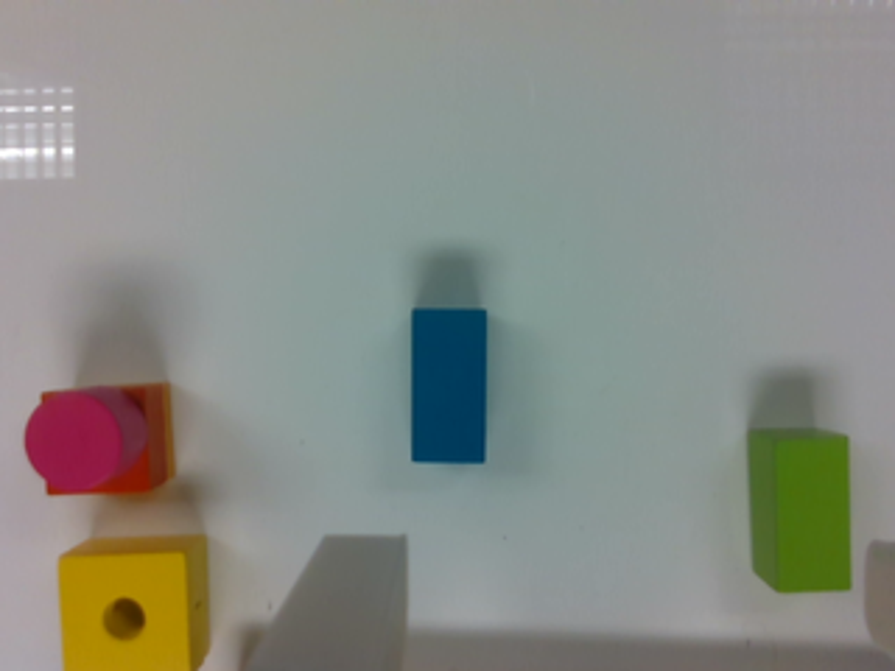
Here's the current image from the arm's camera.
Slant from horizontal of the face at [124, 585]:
2 degrees
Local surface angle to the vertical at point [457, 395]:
89 degrees
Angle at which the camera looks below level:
88 degrees
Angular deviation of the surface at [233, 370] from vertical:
90 degrees
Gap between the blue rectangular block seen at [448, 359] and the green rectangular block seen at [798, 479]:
0.11 m
